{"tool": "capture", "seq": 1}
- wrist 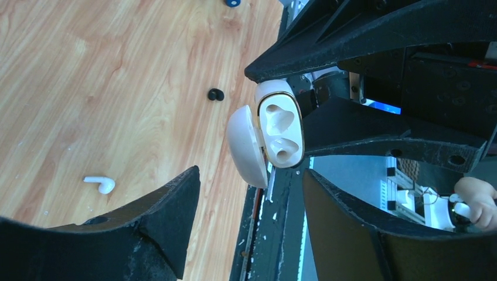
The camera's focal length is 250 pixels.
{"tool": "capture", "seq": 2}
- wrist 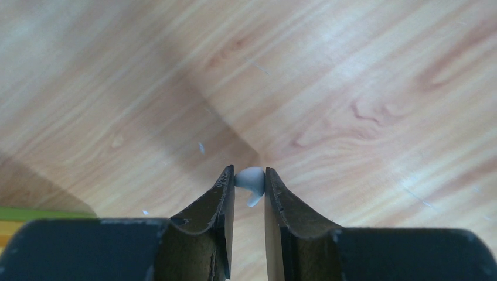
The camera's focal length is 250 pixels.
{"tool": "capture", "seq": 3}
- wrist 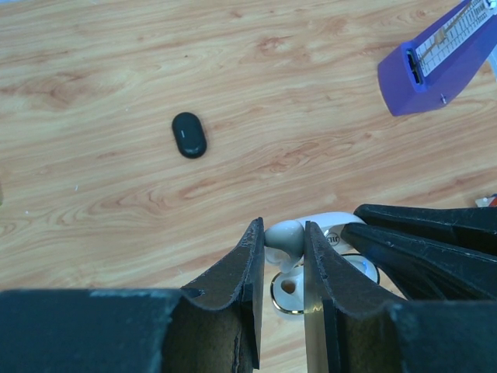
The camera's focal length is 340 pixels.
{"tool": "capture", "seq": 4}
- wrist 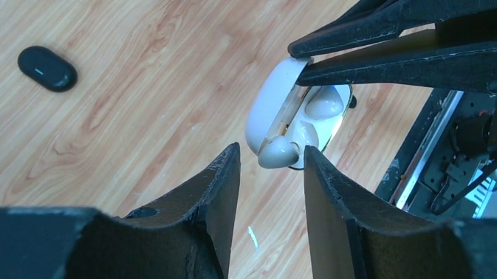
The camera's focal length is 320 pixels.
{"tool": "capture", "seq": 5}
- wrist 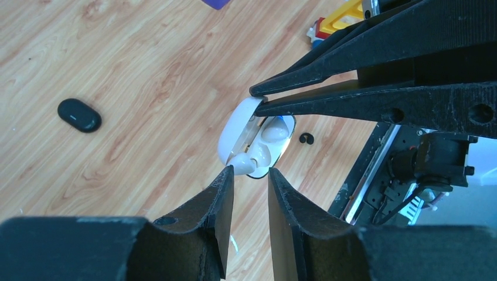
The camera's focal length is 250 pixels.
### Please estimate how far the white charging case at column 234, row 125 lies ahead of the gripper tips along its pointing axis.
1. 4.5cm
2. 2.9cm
2

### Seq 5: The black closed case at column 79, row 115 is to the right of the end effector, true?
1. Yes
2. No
2

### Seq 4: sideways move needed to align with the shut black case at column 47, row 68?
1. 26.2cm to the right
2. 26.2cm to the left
2

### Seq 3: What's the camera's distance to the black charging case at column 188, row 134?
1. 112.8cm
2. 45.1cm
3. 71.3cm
2

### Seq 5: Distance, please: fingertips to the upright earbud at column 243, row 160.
1.2cm

